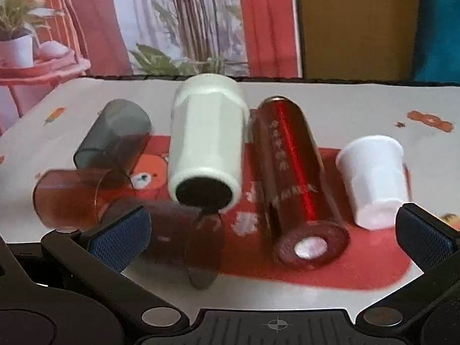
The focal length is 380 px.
Prompt: For someone standing opposite the camera and facing it, is the red metallic cup at (294, 187) to their left or right of the smoky grey cup at (112, 139)?
Response: left

Prompt: From the camera's view, which side of the smoky grey cup at (112, 139) should I push, left or right, to slide it toward the small white cup at (374, 182)?
Response: left

Prompt: Placing cropped thumbnails of the pale green cup at (205, 141) and the small white cup at (374, 182) side by side in their original left-to-right order, which would be at the right end, the pale green cup at (205, 141) or the small white cup at (374, 182)?
Response: the small white cup

